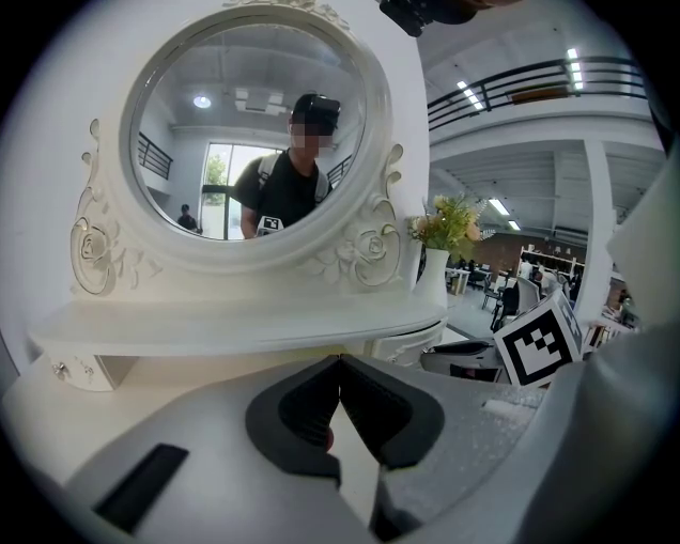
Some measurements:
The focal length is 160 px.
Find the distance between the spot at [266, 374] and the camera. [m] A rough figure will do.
I'd estimate 0.07 m.
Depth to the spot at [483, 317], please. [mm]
2614 mm.
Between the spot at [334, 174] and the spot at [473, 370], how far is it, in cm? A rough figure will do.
Close to 36 cm.
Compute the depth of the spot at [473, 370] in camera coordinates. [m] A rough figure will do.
0.14 m.
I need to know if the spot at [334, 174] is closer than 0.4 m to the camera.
Yep.
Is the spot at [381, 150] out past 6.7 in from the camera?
Yep.
